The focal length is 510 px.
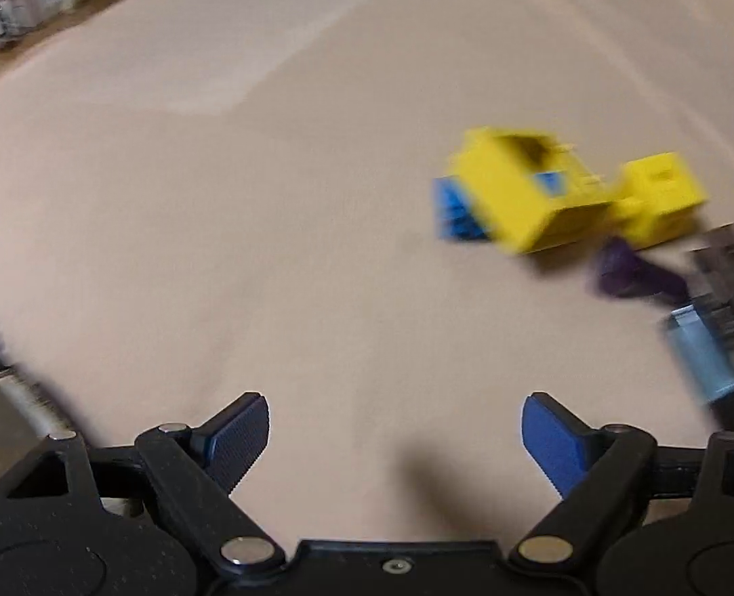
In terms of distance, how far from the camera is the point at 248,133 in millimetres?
332

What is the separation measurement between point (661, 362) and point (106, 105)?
0.491 metres

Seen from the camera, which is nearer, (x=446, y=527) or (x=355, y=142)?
(x=446, y=527)

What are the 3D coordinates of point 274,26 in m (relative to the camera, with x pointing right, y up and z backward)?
(-0.093, 0.261, -0.435)

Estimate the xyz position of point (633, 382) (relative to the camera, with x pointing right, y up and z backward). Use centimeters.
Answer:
(12.1, -4.0, -20.7)

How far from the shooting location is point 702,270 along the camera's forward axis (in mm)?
214

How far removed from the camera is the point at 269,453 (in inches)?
8.83

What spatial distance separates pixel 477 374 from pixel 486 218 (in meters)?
0.071

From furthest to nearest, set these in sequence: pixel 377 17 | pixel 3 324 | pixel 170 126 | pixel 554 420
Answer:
pixel 377 17, pixel 170 126, pixel 3 324, pixel 554 420

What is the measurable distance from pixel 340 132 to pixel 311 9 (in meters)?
0.224

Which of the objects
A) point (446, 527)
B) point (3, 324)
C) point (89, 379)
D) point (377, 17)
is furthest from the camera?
point (377, 17)

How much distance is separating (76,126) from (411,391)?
0.402 metres

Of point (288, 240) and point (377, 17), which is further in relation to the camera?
point (377, 17)

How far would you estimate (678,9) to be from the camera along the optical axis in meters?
0.409

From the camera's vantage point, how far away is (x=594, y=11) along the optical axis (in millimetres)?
381

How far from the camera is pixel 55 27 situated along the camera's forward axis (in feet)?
5.619

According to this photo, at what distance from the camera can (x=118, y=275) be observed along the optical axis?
0.288 meters

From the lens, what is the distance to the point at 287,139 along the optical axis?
32.0 cm

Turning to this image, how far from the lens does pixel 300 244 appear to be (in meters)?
0.273

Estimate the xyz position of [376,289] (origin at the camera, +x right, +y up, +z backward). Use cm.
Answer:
(0.5, 0.4, -25.1)

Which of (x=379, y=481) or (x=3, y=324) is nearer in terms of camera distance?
(x=379, y=481)

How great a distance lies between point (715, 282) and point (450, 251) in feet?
0.452

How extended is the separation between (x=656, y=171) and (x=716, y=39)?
34.0 cm
